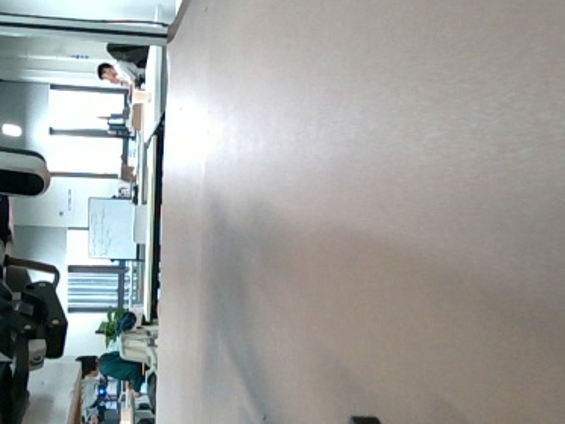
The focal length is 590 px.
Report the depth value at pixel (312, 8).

Approximately 30.2 cm.

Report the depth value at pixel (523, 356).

Approximately 13.7 cm.

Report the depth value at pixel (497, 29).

Approximately 15.0 cm.

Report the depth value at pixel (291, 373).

Approximately 31.9 cm.

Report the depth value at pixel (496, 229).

Approximately 14.9 cm.

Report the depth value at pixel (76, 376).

Approximately 39.2 cm.

